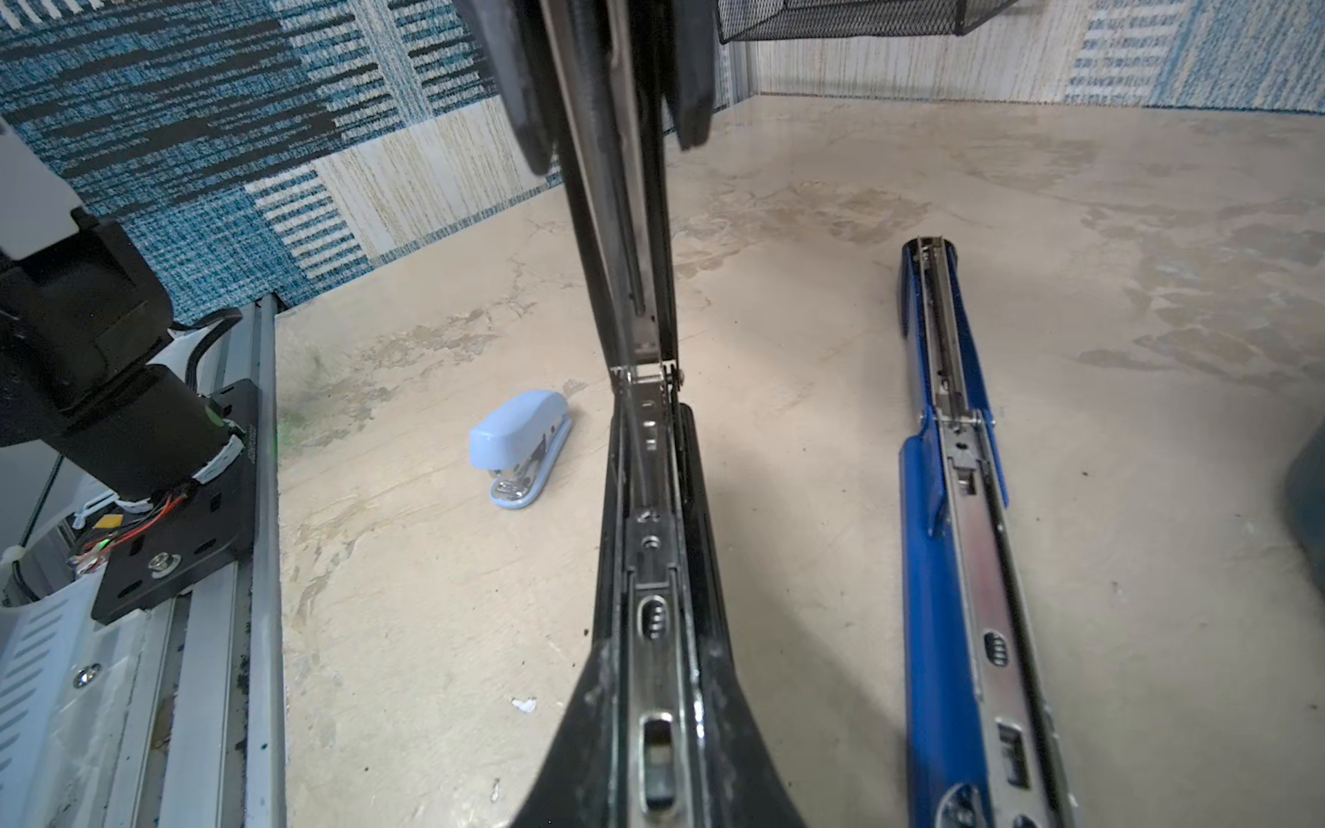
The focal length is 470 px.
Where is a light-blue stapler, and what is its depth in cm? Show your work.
Position in the image: (517, 441)
Endpoints: (503, 404), (546, 481)
Apparent span = sqrt((546 - 503)^2 + (481 - 404)^2) = 88 px
Real span ≈ 4.2 cm
Depth = focal length * real span / apparent span = 470 * 4.2 / 88 = 22.4 cm
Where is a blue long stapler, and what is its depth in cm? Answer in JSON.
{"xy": [987, 774], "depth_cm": 10.9}
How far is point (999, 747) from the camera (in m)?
0.11
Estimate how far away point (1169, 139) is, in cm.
35.3
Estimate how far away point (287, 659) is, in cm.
20.4
